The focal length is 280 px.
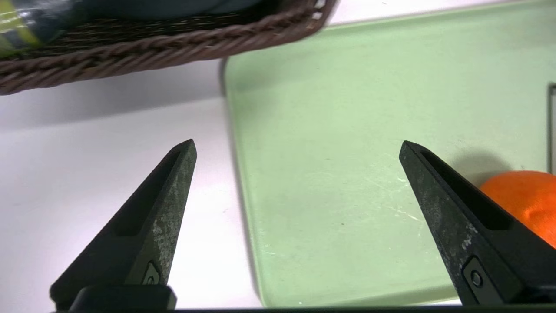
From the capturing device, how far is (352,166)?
0.265 metres

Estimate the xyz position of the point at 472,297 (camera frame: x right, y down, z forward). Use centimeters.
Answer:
(5.7, 4.1, 8.1)

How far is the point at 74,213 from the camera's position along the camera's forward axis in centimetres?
26.5

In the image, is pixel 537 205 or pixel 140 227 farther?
pixel 537 205

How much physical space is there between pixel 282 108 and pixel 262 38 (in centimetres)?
10.5

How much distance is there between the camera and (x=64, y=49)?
0.173m

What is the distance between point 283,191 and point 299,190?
15 millimetres

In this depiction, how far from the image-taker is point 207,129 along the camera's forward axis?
10.33 inches

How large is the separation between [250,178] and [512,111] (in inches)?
10.19

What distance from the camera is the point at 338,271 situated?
0.896ft

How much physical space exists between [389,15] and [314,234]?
216 mm

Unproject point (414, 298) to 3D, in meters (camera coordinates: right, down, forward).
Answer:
(0.136, 0.139, 0.276)

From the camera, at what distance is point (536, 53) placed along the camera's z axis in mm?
263

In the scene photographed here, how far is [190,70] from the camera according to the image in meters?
0.258

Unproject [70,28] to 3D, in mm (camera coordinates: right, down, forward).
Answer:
(-130, -81, 174)

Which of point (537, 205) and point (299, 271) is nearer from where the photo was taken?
point (537, 205)

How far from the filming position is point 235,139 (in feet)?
0.851

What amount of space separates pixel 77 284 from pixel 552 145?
1.224 ft

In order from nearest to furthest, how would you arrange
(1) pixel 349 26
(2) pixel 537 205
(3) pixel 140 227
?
1. (3) pixel 140 227
2. (2) pixel 537 205
3. (1) pixel 349 26

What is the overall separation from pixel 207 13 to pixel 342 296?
281 mm

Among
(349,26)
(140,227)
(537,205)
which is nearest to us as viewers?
(140,227)

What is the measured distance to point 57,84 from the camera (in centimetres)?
16.5
